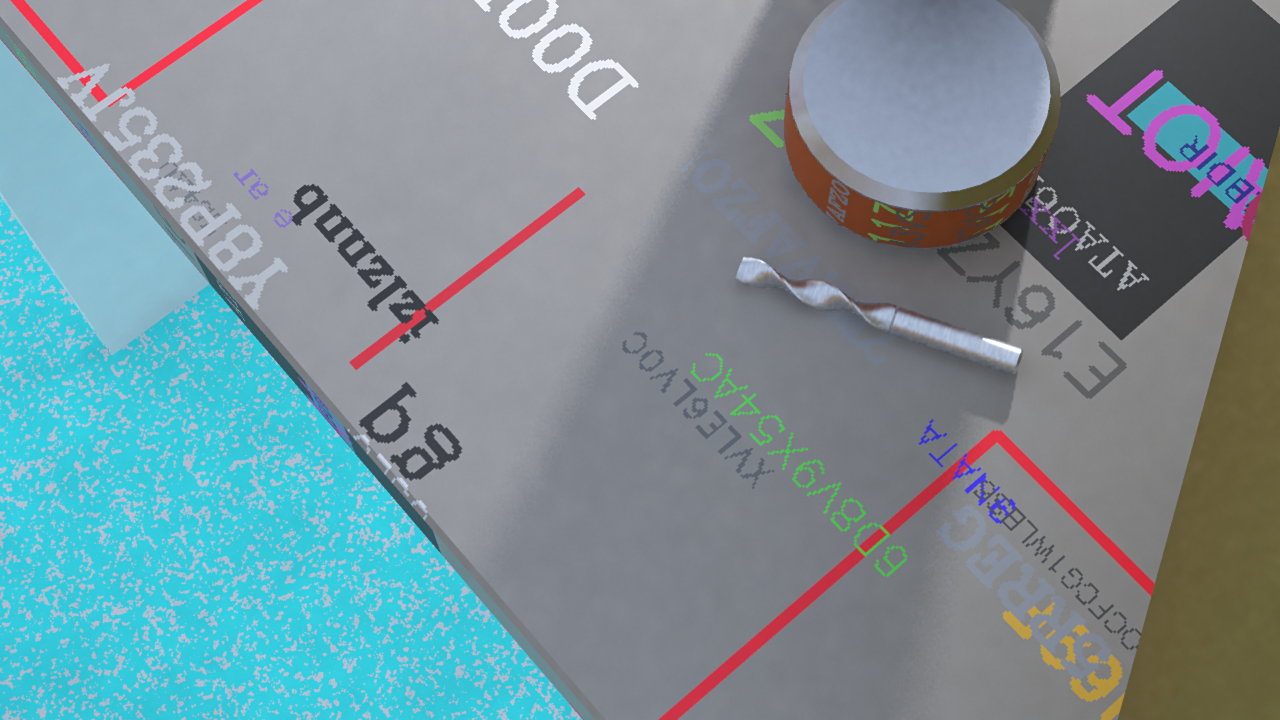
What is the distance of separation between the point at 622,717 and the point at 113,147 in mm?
253

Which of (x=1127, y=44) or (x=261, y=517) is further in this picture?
(x=261, y=517)

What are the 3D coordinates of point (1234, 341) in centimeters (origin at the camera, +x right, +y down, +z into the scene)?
(17.8, -0.6, 56.8)

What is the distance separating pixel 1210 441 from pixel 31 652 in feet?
3.351

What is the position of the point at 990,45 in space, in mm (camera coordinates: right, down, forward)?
(110, -99, 595)

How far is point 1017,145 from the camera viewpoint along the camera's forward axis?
1.907 feet

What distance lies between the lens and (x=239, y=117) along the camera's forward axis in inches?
24.71

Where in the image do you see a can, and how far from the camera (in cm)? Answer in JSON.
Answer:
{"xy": [920, 117], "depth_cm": 58.5}

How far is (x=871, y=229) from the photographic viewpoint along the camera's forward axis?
23.50 inches

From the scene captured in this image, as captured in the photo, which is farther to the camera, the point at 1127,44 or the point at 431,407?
the point at 1127,44

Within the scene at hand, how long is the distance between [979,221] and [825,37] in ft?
0.247

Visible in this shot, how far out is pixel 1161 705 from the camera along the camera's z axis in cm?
48.8

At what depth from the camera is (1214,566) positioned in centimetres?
48.0

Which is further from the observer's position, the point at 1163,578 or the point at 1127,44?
the point at 1127,44

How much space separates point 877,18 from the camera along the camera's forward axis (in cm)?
59.9

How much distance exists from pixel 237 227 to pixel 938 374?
9.01 inches

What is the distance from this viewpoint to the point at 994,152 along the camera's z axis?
1.904 ft

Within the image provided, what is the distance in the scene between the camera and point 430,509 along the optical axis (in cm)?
57.5
